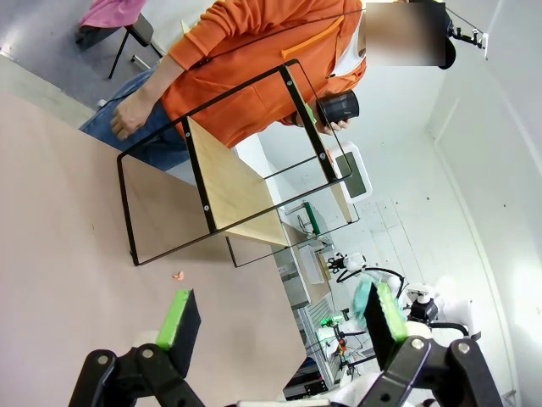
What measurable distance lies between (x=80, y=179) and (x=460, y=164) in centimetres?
337.7

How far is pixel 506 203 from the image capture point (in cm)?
215.6

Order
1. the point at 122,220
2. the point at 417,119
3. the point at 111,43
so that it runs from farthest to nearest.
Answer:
the point at 417,119 → the point at 111,43 → the point at 122,220

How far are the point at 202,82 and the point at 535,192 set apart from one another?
92.85 inches

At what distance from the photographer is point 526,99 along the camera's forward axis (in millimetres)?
1376

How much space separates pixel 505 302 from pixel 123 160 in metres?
3.903

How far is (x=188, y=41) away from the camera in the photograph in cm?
50.8

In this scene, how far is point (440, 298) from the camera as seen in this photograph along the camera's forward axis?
84.3 centimetres

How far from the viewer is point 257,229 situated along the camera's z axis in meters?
0.575

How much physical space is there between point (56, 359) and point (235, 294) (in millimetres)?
530

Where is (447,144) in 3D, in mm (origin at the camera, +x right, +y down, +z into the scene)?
(1936, -698, 2933)

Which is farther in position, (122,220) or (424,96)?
(424,96)

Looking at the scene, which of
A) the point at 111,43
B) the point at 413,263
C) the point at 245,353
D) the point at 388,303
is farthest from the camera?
the point at 413,263

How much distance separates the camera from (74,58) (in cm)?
128.6

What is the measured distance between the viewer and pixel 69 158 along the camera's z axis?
0.380 meters

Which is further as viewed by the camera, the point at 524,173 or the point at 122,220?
the point at 524,173

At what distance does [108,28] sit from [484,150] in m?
2.965

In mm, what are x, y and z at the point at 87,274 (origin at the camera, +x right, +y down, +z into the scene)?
(-243, 87, 348)

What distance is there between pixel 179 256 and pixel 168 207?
0.364 feet

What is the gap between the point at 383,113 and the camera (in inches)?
105.94

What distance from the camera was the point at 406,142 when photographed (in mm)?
3411

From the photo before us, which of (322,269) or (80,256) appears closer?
(80,256)

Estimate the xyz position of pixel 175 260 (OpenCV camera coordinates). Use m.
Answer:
(-0.185, 0.102, 0.568)
